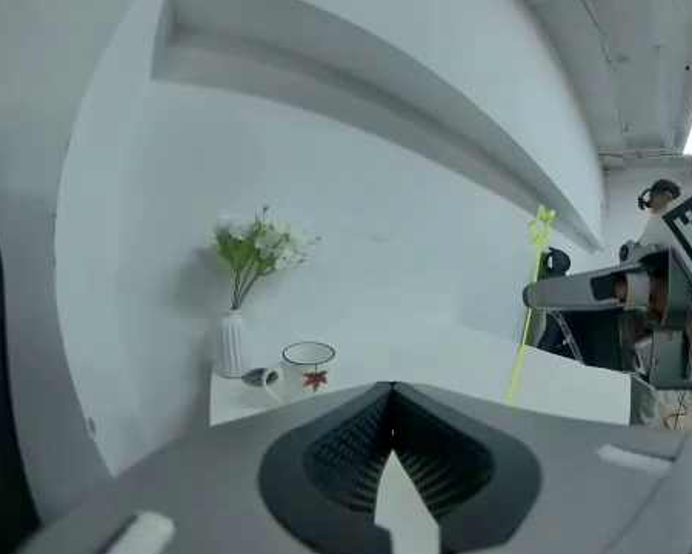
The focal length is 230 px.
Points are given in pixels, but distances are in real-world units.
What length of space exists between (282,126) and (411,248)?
0.472m

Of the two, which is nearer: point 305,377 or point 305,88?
point 305,377

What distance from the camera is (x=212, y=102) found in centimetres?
39.6

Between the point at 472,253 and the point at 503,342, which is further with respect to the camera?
the point at 472,253

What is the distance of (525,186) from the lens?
39.50 inches

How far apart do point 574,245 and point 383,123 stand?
100.73 inches

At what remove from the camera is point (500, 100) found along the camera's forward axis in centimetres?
57.9

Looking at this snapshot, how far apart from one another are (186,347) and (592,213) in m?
3.533

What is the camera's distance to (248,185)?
46.0 centimetres

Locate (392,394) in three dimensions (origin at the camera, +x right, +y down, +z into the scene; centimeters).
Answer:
(2.0, 5.4, 9.9)

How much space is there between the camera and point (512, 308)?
1052mm

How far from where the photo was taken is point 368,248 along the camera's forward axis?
0.604m

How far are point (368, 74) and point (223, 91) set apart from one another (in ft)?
1.190

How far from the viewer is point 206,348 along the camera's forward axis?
45.8 centimetres

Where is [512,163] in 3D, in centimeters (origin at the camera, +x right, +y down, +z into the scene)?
(75.1, -52.8, 82.5)

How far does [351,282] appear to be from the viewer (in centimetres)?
59.5

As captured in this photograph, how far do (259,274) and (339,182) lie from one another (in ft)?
0.968

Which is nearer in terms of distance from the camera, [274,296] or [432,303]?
[274,296]

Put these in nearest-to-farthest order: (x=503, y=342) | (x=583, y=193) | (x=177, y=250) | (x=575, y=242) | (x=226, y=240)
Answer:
1. (x=226, y=240)
2. (x=177, y=250)
3. (x=503, y=342)
4. (x=583, y=193)
5. (x=575, y=242)

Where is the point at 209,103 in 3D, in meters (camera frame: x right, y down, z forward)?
(-0.299, -0.352, 0.394)

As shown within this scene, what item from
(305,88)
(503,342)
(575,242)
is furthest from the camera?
(575,242)

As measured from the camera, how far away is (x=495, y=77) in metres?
0.560

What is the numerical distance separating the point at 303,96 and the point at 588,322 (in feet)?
2.186
